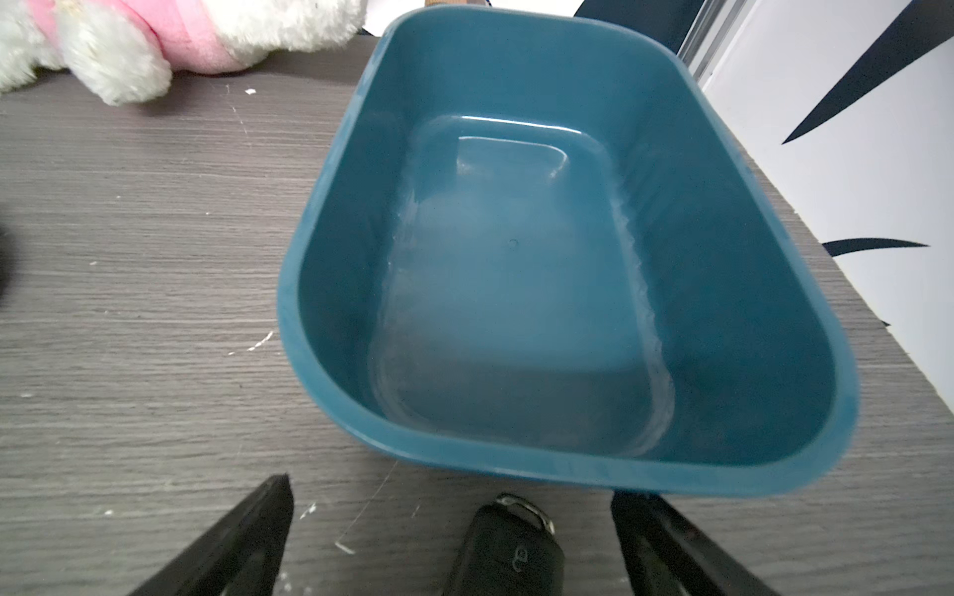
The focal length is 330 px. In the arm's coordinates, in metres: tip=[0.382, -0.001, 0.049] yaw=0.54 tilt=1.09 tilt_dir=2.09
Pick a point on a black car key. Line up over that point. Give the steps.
Black car key: at (512, 555)
Where the gripper would land: (460, 507)
Error right in the image ≈ 0.016 m
Error up in the image ≈ -0.013 m
Image right, in the arm's axes = (cos(yaw), sin(yaw)) = (cos(0.54), sin(0.54)) = (0.858, 0.514)
Image up, in the arm's axes = (-sin(yaw), cos(yaw)) = (-0.514, 0.858)
Move = error right · image right + error up · image up = 0.016 · (0.858, 0.514) + (-0.013) · (-0.514, 0.858) = (0.020, -0.003) m
Goal = tip + move = (0.382, -0.001) + (0.020, -0.003) = (0.402, -0.004) m
Length of the move = √(0.020² + (-0.003)²) = 0.02022 m
Lined up already (within 0.02 m)? 0.02022 ≥ 0.02, so no
